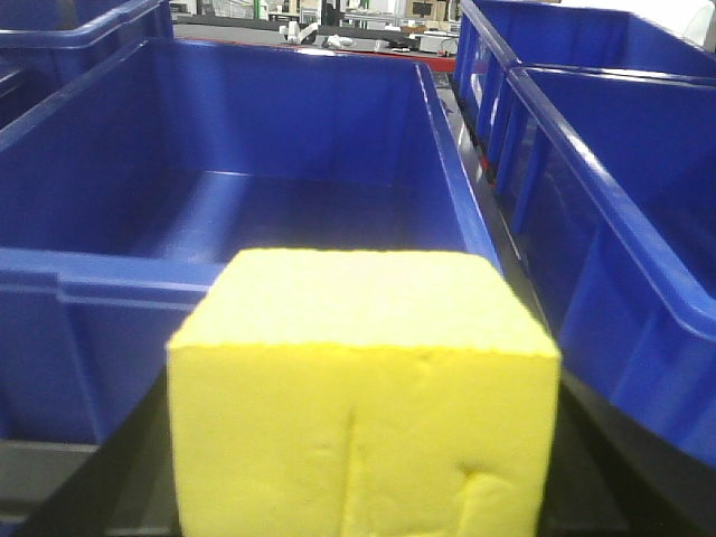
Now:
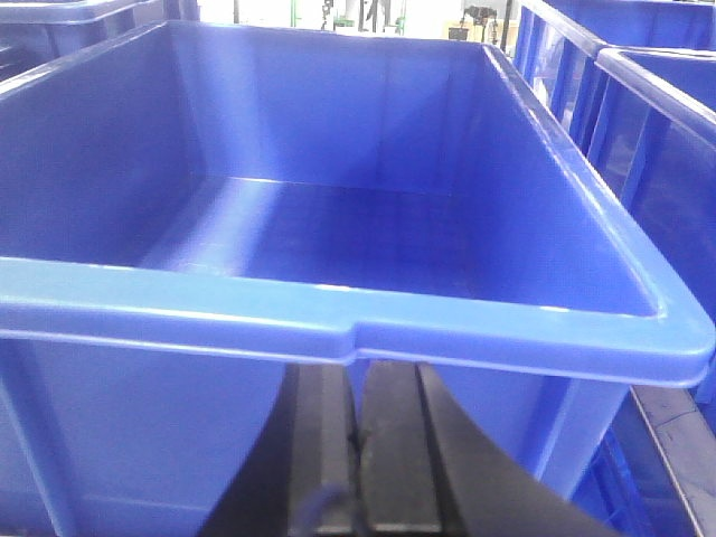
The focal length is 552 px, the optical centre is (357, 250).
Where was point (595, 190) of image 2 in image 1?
[462, 199]
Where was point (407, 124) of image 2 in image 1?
[355, 127]
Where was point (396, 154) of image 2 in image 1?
[347, 152]
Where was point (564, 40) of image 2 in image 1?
[490, 52]
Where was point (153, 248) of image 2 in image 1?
[144, 235]
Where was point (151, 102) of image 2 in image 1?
[138, 111]
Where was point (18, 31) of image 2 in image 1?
[25, 55]
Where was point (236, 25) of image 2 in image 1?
[208, 43]
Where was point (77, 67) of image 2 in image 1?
[82, 92]
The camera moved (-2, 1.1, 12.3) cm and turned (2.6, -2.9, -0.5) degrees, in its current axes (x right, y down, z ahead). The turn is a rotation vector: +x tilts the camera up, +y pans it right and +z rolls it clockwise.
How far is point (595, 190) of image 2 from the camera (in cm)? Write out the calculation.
In image 1: (462, 199)
Lens distortion: small
With the camera's turn undone = (462, 199) rotated by (-2.6, 2.9, 0.5) degrees = (491, 225)
Parallax in x = 491 − 595 = -104 px
Pixels from centre = 491 − 357 = 134 px
Depth = (focal length × move right − pixels from centre × move ahead) ÷ parallax = (552 × (-2) − 134 × 12.3) ÷ (-104) = (-1104 − 1648.2) ÷ (-104) = -2752.2 ÷ (-104) = 26.5 cm
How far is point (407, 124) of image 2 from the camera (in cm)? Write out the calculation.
In image 1: (355, 127)
Lens distortion: small
With the camera's turn undone = (355, 127) rotated by (-2.6, 2.9, 0.5) degrees = (384, 153)
Parallax in y = 153 − 124 = 29 px
Pixels from centre = 153 − 250 = -97 px
Depth = (focal length × move down − pixels from centre × move ahead) ÷ parallax = (552 × 1.1 − (-97) × 12.3) ÷ 29 = (607.2 − (-1193.1)) ÷ 29 = 1800.3 ÷ 29 = 62.1 cm
